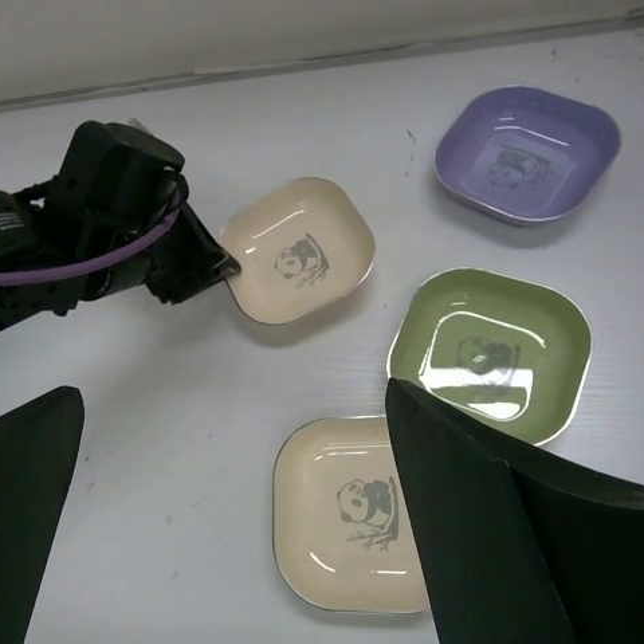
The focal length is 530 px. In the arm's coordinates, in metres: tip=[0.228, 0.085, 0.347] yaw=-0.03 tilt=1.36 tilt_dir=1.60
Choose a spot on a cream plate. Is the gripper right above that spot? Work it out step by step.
Cream plate: at (344, 537)
Where the gripper would land: (355, 525)
Error right in the picture ≈ -0.010 m
Error up in the picture ≈ -0.008 m
Picture right, in the arm's axes = (cos(yaw), sin(yaw)) = (cos(-0.03), sin(-0.03)) = (1.000, -0.030)
Picture up, in the arm's axes = (-sin(yaw), cos(yaw)) = (0.030, 1.000)
Move = error right × picture right + error up × picture up = -0.010 × (1.000, -0.030) + (-0.008) × (0.030, 1.000) = (-0.010, -0.008) m
New position = tip + move = (0.228, 0.085) + (-0.010, -0.008) = (0.218, 0.077) m
Distance to move = √((-0.010)² + (-0.008)²) = 0.013 m
Lined up (within 0.02 m)? 0.013 < 0.02, so yes
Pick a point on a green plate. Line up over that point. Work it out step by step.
Green plate: at (498, 345)
Where the gripper would land: (355, 525)
Error right in the picture ≈ 0.137 m
Error up in the picture ≈ 0.141 m
Picture right, in the arm's axes = (cos(yaw), sin(yaw)) = (cos(-0.03), sin(-0.03)) = (1.000, -0.030)
Picture up, in the arm's axes = (-sin(yaw), cos(yaw)) = (0.030, 1.000)
Move = error right × picture right + error up × picture up = 0.137 × (1.000, -0.030) + 0.141 × (0.030, 1.000) = (0.141, 0.137) m
New position = tip + move = (0.228, 0.085) + (0.141, 0.137) = (0.369, 0.222) m
Distance to move = √(0.141² + 0.137²) = 0.197 m
Lined up already (within 0.02 m)? 0.197 ≥ 0.02, so no
